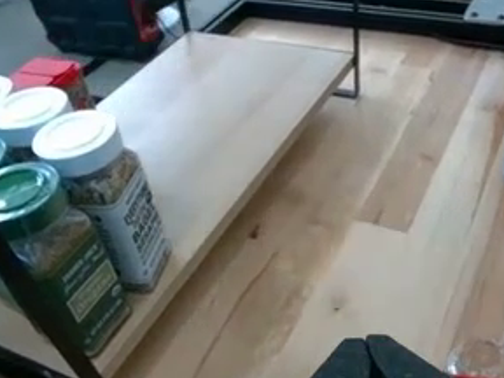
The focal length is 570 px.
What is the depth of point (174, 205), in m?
0.420
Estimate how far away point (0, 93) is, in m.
0.336
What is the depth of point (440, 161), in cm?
50.4
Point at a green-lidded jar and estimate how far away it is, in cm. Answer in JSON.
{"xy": [48, 230], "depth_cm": 27.4}
